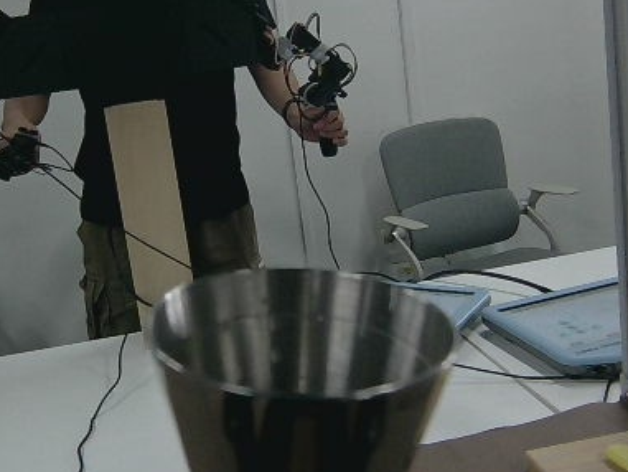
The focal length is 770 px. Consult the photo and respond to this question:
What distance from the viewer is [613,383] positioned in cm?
97.3

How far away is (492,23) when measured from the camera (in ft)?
8.71

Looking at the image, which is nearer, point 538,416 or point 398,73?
point 538,416

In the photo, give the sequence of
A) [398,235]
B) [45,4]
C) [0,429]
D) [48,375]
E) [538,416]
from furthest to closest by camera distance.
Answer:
[398,235], [45,4], [48,375], [0,429], [538,416]

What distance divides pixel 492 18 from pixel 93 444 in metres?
2.16

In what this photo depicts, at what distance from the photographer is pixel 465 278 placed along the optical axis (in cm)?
138.0

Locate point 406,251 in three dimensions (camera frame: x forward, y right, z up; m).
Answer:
(2.377, 0.277, -0.046)

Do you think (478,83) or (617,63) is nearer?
(617,63)

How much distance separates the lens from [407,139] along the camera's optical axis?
2.46 metres

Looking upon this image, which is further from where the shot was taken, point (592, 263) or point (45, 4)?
point (45, 4)

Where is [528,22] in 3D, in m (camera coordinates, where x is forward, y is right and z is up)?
(2.690, 0.735, 0.737)

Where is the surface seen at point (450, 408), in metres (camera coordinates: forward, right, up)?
(0.956, 0.161, -0.205)

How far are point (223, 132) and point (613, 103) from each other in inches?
40.48

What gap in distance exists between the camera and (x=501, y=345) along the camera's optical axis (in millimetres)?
1108

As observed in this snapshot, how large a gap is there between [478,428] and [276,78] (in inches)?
32.08

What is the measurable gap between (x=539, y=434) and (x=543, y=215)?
2.29m

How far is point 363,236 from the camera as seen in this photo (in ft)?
8.84

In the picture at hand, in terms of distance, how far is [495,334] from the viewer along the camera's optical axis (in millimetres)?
1145

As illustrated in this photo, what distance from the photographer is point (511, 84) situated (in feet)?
8.94

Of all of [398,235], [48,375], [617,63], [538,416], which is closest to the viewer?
[617,63]

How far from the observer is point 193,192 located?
1.57 metres

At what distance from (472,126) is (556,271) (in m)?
1.22

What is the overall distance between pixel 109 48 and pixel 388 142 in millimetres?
1440
